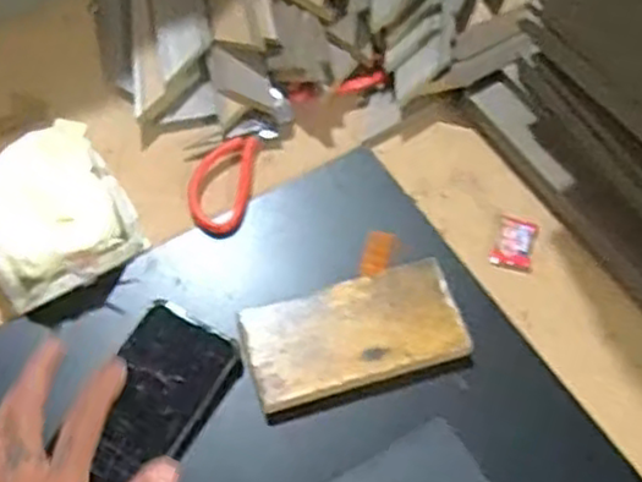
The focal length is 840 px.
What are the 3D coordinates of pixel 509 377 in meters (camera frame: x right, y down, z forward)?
(0.133, 0.097, 0.597)

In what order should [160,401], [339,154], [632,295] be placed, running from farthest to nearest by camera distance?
[339,154] → [632,295] → [160,401]

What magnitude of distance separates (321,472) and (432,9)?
1.318 ft

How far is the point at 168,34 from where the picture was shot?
2.358ft

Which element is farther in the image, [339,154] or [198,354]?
[339,154]

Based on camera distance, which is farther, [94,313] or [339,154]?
[339,154]

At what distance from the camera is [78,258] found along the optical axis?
0.61m

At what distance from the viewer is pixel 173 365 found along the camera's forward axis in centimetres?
57.9

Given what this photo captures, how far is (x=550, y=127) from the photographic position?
0.67 meters

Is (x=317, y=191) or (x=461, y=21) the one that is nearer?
(x=317, y=191)

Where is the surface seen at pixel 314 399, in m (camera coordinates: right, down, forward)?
(-0.004, 0.109, 0.574)

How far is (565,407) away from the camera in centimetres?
58.7

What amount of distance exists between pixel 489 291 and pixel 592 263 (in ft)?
0.28

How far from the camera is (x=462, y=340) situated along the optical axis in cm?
59.0

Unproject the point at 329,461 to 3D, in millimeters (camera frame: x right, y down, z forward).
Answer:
(6, 147, 556)

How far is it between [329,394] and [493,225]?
0.638ft

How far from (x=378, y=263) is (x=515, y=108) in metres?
0.18

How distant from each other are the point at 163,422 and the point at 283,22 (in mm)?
352

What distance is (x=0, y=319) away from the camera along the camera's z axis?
2.052 feet

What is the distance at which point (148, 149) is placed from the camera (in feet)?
2.32

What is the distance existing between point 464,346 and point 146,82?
33.7 cm

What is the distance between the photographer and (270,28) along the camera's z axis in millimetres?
707

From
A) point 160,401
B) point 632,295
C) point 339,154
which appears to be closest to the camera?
point 160,401
